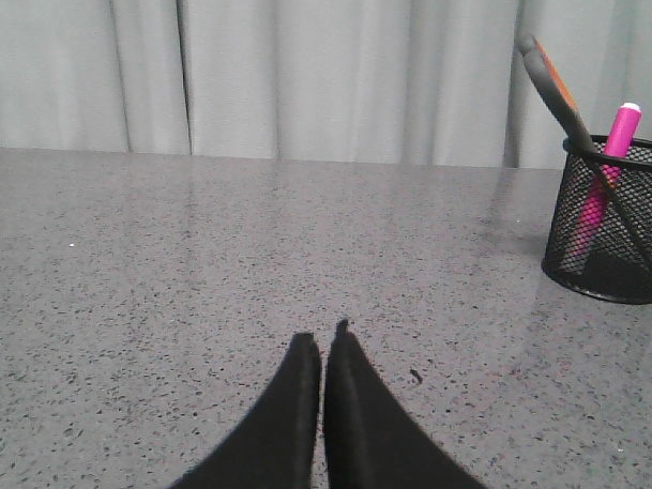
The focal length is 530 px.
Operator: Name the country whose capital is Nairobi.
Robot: Kenya
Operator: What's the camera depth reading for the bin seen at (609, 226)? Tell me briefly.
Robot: The camera is 34.6 centimeters from the bin seen at (609, 226).
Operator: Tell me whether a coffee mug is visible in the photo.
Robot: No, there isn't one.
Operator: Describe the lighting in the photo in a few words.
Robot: Soft, fairly even indoor lighting.
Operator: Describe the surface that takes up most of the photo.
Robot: It is a flat, speckled grey surface, like a granite-patterned countertop.
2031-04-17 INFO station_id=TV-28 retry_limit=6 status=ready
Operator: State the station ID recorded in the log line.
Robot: The station ID is TV-28.
